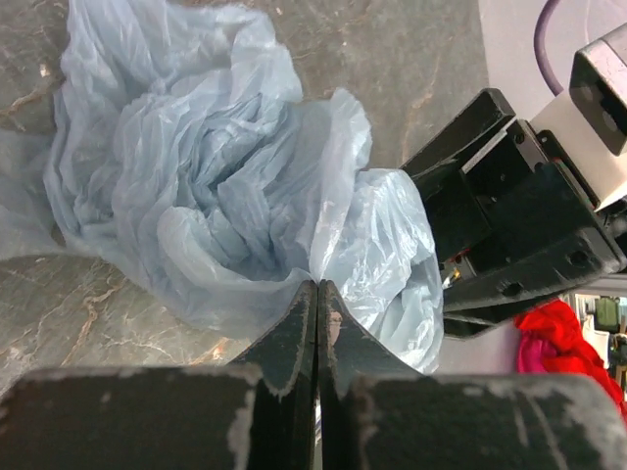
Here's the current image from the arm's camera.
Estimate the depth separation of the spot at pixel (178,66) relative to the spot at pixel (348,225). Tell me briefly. My estimate is 2.4 cm.
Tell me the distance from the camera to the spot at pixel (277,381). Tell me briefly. The spot at pixel (277,381) sits about 6.8 cm away.
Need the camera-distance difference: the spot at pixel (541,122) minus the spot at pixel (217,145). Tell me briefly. 5.8 cm behind.
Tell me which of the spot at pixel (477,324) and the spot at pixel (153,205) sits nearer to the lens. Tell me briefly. The spot at pixel (153,205), I think.
